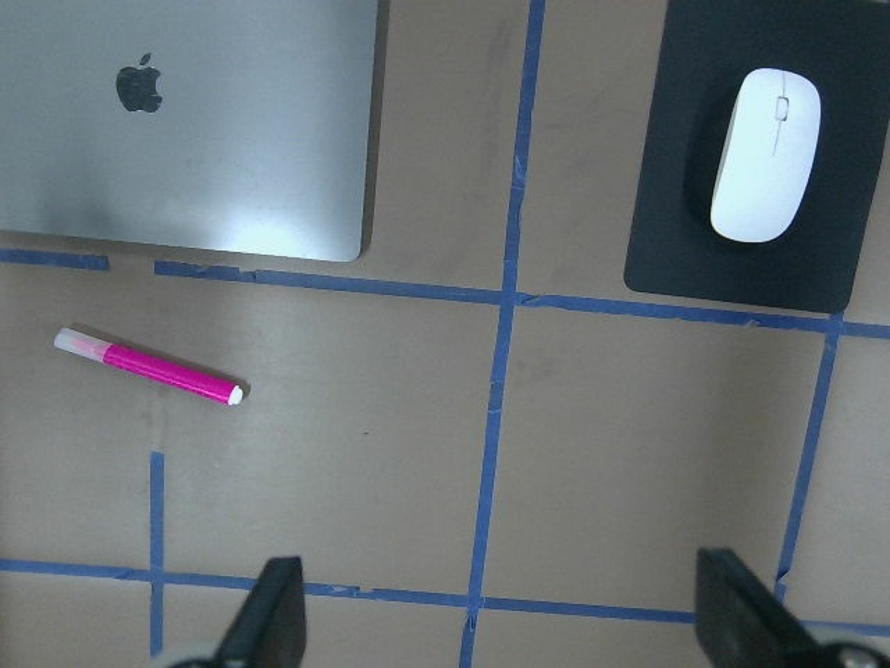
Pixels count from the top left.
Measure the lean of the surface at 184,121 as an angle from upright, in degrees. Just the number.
89
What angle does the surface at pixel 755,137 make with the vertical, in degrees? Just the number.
86
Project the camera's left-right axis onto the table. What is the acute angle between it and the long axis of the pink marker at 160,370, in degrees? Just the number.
19
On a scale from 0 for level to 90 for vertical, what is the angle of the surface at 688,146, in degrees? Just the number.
0
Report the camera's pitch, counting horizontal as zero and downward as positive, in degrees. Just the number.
79
